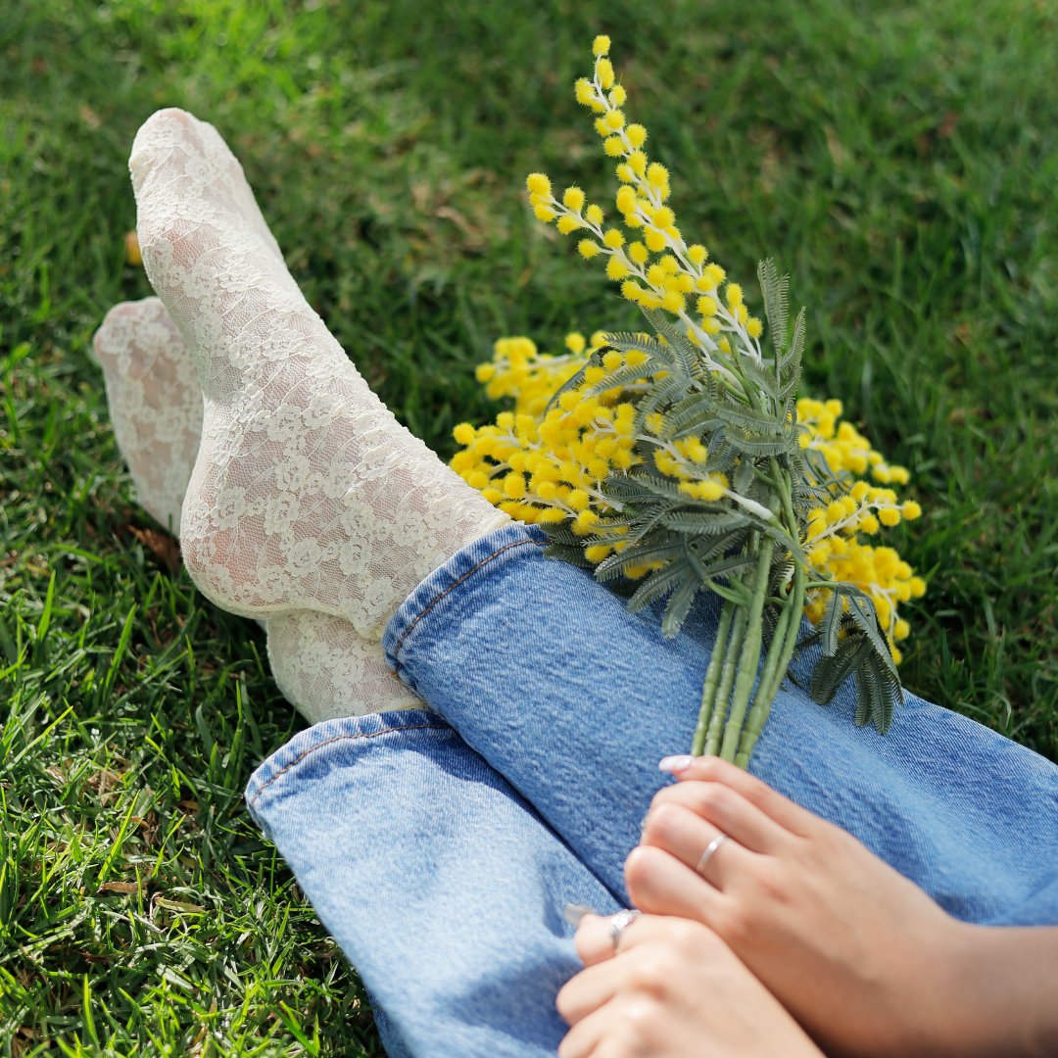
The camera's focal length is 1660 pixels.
How far off is the bouquet of mimosa flowers from whoever took this picture? Answer in a sentence. The camera sees the bouquet of mimosa flowers at a depth of 73.0 cm.
Determine whether the point at (x=452, y=569) is positioned at a distance of less than 50 cm from the camera. Yes or no? no
Work out how far the point at (x=431, y=475) is from the bouquet of mimosa flowers at (x=700, y=459). Answer in a sentence. From the point at (x=431, y=475) to the bouquet of mimosa flowers at (x=700, y=459) it is 13.7 cm.
How far from the camera would you say the point at (x=618, y=548) is? Answer in a sentence. The estimated depth of the point at (x=618, y=548) from the camera is 77.6 cm.
Camera-to-point at (x=202, y=755) range? Answer in a sentence. Measured from the camera, the point at (x=202, y=755) is 85.6 cm away.
Could you estimate how far the point at (x=431, y=475) is from the camera? Answer in a sentence. From where the picture was taken, the point at (x=431, y=475) is about 79.2 cm away.
How far would I have to move to get from the point at (x=618, y=548) to the point at (x=202, y=755) in a straight line? Answer in a sentence. Taking depth into account, the point at (x=618, y=548) and the point at (x=202, y=755) are 25.0 cm apart.
